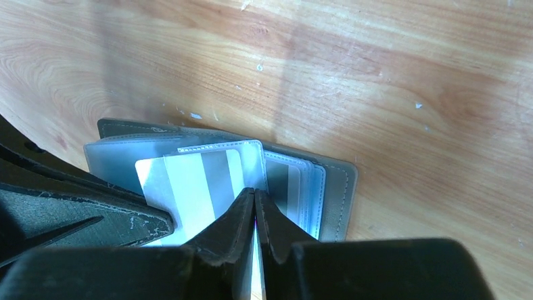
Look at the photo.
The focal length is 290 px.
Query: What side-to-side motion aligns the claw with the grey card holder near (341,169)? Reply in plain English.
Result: The left/right displacement of the grey card holder near (341,169) relative to the tool tip is 0.042 metres to the right.
